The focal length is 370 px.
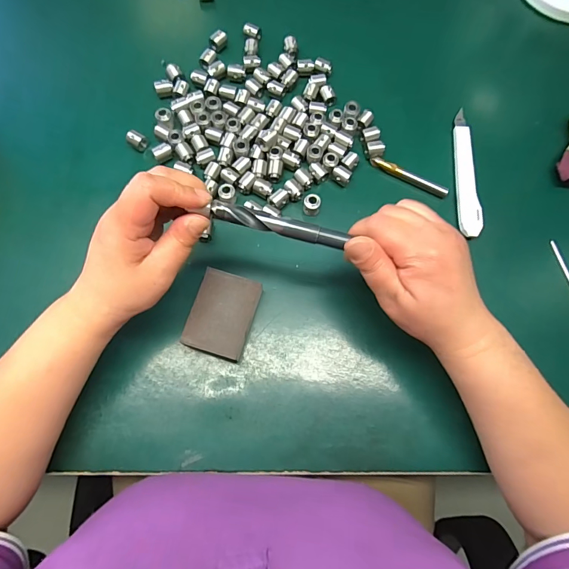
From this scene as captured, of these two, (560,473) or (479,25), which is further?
(479,25)

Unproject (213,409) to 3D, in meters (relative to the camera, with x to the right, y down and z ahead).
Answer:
(-0.059, 0.105, 0.313)

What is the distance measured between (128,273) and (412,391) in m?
0.25

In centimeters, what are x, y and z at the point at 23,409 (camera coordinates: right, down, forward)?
(-17.5, 8.3, 25.0)

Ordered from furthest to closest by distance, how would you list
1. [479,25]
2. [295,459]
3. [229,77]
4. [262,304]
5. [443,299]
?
[479,25], [229,77], [262,304], [295,459], [443,299]

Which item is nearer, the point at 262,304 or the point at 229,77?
the point at 262,304

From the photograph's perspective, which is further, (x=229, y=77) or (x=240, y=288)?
(x=229, y=77)

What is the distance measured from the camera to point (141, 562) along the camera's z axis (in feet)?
0.69

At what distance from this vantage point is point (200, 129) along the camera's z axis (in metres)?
0.38

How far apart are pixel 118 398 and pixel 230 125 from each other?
0.28 meters

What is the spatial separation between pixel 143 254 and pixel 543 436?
29.3cm

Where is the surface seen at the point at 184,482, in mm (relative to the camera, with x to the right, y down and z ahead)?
(-72, 141, 268)

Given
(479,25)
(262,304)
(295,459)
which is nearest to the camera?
(295,459)

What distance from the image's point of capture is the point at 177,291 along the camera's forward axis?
34.4 centimetres

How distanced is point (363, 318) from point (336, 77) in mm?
283

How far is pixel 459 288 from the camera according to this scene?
24.9 centimetres

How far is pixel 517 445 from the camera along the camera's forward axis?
0.26m

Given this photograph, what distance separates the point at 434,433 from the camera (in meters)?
0.31

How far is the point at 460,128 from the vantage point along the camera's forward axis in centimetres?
39.4

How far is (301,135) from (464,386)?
27.4cm

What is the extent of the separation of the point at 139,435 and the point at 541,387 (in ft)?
1.01

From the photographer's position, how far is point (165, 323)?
0.34 meters

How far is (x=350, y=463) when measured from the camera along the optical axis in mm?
307
